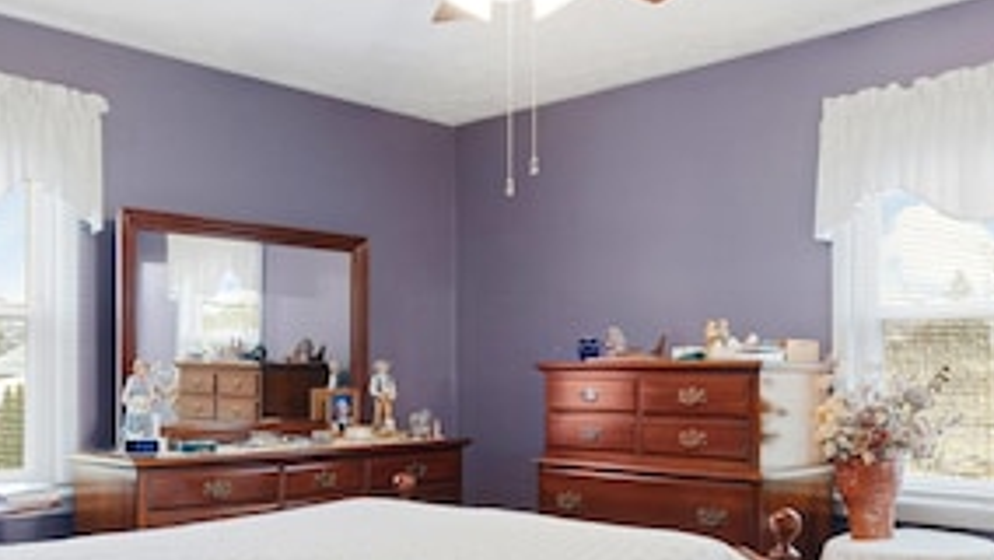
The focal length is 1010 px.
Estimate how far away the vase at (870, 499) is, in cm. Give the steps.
Edge pixels: (866, 459), (866, 541)
Real span ≈ 27.3 cm
Apparent span = 541 - 459 = 82 px
Depth = focal length · real span / apparent span = 1010 · 27.3 / 82 = 336.3 cm
